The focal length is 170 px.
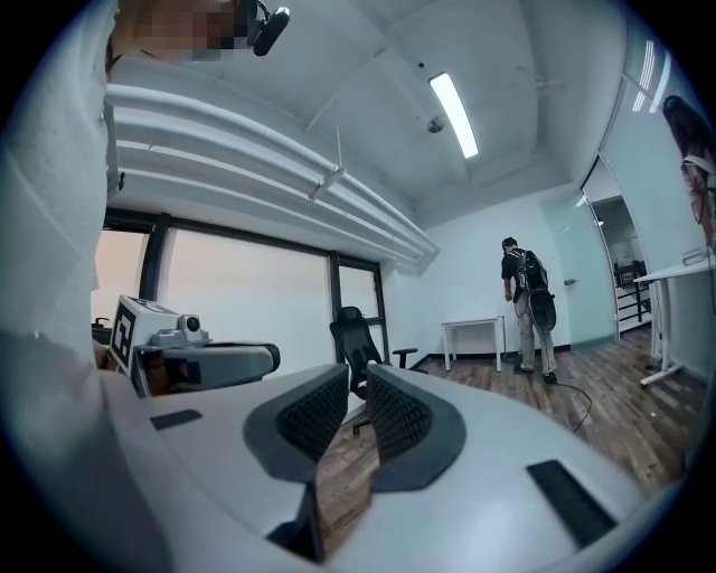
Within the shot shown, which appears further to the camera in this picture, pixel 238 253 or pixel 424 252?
pixel 424 252

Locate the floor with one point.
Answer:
(336, 480)

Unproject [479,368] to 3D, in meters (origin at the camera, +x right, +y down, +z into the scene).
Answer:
(1.782, 1.313, 2.032)

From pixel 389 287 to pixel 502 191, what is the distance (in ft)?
8.691

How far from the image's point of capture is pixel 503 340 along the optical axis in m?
2.125

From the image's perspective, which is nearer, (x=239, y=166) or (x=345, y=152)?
(x=239, y=166)

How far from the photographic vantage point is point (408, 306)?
2703mm

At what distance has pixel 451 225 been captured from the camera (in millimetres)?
2889

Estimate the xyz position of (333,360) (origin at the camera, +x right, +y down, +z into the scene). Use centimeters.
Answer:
(-29.3, 92.7, 182.4)

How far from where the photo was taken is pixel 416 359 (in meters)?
2.668

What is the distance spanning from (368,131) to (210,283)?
2542mm

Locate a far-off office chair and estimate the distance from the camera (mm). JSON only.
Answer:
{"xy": [356, 336], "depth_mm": 1542}

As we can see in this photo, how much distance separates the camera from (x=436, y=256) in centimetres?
306.2

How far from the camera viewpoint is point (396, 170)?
2.590 meters

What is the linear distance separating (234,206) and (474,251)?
10.844 ft

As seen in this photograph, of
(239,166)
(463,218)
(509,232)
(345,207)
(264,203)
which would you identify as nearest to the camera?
(239,166)

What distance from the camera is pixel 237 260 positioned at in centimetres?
128.2

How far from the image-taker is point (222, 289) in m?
1.150

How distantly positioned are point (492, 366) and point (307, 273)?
288.4 centimetres
